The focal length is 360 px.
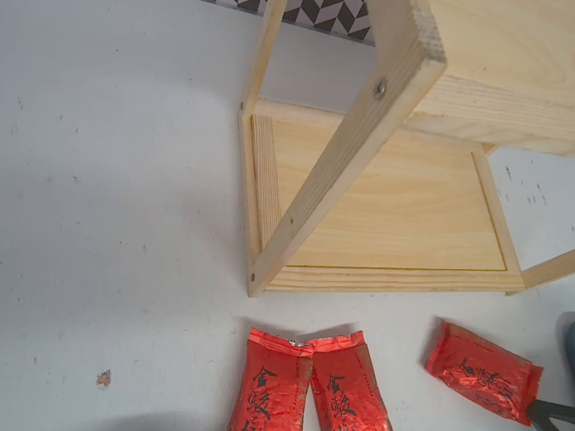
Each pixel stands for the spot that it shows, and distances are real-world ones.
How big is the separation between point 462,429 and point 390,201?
212 mm

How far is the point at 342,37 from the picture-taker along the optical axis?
0.510 metres

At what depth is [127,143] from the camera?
325 millimetres

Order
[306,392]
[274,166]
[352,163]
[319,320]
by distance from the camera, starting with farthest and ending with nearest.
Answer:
[274,166], [319,320], [306,392], [352,163]

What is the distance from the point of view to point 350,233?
34.6cm

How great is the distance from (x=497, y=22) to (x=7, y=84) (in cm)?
36.0

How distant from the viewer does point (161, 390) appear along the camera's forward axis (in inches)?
9.93

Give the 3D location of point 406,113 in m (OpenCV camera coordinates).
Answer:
(0.041, -0.032, 0.129)

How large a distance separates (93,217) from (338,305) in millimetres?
224

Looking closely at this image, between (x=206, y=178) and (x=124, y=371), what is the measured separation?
6.67 inches

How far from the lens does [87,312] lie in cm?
25.6

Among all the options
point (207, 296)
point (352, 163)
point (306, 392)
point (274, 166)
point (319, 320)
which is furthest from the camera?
point (274, 166)

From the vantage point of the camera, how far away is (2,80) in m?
0.309

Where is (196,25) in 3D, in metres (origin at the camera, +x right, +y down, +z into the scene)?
(-0.100, -0.193, 0.412)

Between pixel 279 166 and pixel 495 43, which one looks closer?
pixel 495 43

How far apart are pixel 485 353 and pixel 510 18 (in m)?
0.261

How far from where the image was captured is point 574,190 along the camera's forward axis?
541 millimetres

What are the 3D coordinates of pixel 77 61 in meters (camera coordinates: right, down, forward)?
(-0.196, -0.133, 0.342)

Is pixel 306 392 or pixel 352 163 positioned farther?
pixel 306 392

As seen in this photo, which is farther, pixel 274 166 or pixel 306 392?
pixel 274 166

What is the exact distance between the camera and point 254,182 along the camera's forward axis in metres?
0.341

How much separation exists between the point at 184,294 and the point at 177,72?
218 mm

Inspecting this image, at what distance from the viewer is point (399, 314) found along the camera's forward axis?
35.1 centimetres
